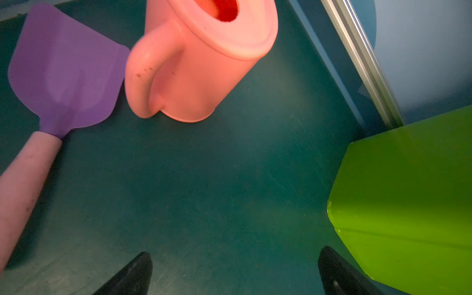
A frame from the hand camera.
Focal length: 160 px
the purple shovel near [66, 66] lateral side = left
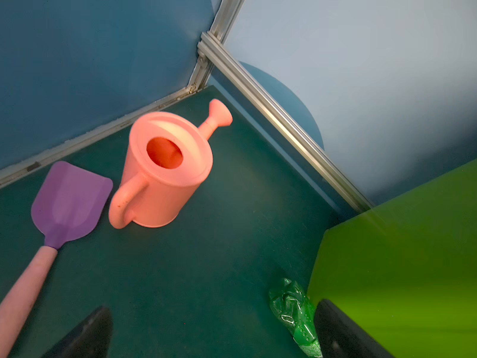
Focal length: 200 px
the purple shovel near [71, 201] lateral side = left
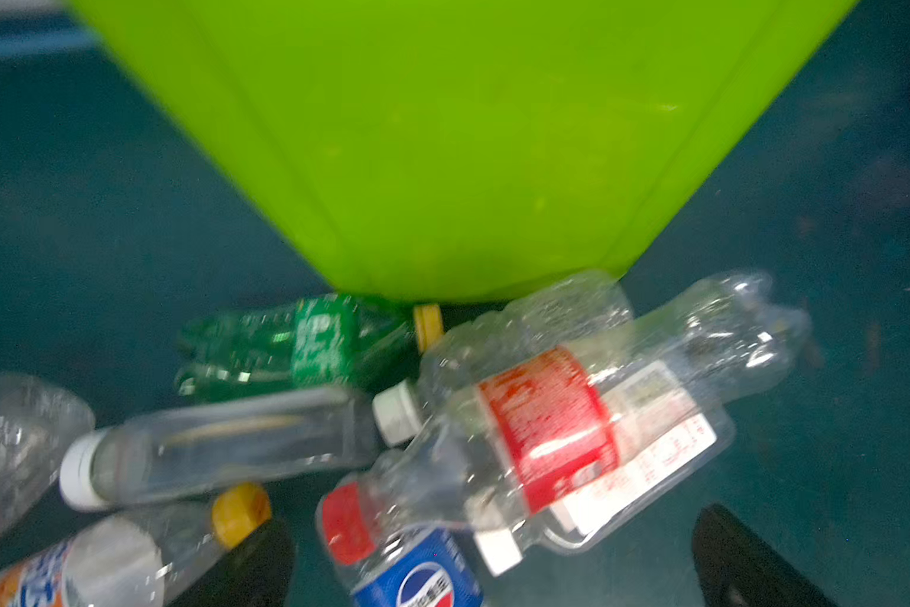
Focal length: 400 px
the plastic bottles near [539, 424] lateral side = right
